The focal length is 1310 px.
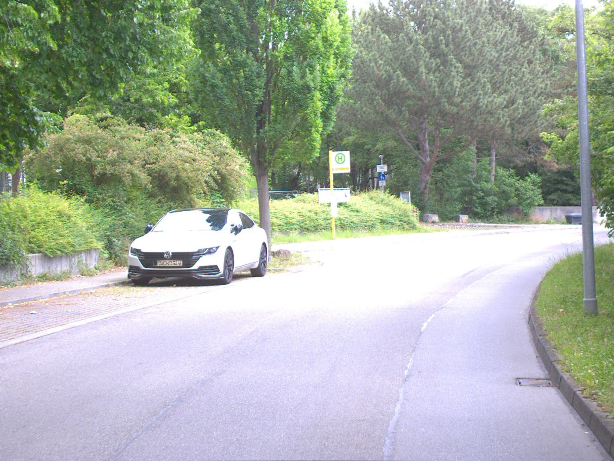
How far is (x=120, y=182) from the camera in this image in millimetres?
32032

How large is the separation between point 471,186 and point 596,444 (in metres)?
69.8

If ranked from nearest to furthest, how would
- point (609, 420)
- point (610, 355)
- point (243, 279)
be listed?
point (609, 420) → point (610, 355) → point (243, 279)

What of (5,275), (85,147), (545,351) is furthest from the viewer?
(85,147)

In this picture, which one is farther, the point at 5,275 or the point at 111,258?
the point at 111,258

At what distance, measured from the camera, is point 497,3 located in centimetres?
7699

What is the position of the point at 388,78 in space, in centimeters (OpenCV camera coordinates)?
(437, -807, 7009)

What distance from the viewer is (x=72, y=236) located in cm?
2556

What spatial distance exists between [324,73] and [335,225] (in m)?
23.0

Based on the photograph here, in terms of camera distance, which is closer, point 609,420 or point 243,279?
point 609,420

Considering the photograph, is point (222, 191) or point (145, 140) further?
point (222, 191)

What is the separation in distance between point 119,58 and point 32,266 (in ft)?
16.5

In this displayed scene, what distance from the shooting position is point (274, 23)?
29.5 m

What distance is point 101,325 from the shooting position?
16.3m

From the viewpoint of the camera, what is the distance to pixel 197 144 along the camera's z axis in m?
34.5

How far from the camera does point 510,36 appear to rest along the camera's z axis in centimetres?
7160

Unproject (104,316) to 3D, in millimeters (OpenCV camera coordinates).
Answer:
(-2641, 1115, 17128)

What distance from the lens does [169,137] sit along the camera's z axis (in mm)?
34729

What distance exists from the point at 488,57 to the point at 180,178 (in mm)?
39935

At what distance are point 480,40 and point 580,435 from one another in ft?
207

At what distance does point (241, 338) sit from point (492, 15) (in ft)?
197

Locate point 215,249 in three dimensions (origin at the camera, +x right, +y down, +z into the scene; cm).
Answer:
(-163, 34, 2363)

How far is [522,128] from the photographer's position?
71242mm
